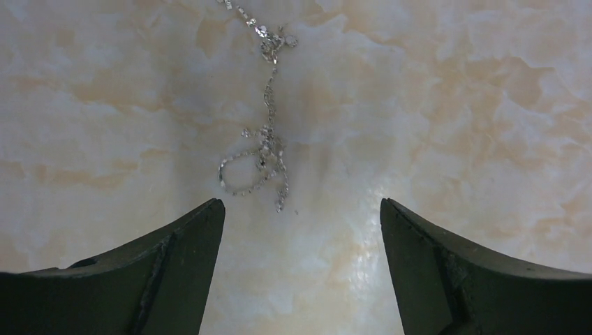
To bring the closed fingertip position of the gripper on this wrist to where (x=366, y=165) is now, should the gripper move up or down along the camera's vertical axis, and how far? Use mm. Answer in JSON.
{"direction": "up", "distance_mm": 20}

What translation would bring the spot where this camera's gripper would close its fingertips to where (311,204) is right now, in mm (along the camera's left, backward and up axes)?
(-6, -44, -4)

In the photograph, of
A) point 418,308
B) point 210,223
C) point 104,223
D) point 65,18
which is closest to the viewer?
point 418,308

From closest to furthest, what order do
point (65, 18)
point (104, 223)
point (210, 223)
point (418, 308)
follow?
point (418, 308) < point (210, 223) < point (65, 18) < point (104, 223)

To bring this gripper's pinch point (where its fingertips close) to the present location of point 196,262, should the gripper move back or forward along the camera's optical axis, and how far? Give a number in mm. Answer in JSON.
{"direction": "back", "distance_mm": 38}

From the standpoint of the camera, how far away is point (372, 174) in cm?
19.3

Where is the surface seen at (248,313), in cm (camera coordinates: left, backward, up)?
(3.5, -20.3, -9.9)

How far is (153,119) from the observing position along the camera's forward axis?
0.174 meters

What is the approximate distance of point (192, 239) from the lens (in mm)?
107

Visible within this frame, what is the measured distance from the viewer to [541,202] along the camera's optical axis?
208 millimetres

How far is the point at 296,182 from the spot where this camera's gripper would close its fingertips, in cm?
4.1

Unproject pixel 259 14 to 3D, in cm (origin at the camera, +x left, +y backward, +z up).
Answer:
(2.3, -16.9, 8.6)

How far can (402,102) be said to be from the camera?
18.6 centimetres

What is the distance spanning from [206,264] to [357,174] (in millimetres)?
108

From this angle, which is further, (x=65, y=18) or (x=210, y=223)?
(x=65, y=18)

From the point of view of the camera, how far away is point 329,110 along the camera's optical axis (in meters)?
0.183

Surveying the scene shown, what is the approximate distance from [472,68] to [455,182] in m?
0.073

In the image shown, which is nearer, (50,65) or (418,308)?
(418,308)

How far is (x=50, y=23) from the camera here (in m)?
0.161

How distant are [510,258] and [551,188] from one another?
172mm

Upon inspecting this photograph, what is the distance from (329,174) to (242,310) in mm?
109

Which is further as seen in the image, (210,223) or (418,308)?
(210,223)

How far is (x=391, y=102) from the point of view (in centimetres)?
18.5

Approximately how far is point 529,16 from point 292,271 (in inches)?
8.61

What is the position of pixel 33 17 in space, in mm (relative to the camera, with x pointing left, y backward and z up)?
(142, -159, 80)

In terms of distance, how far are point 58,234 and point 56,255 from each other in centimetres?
1.4

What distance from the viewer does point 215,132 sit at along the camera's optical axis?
179 millimetres
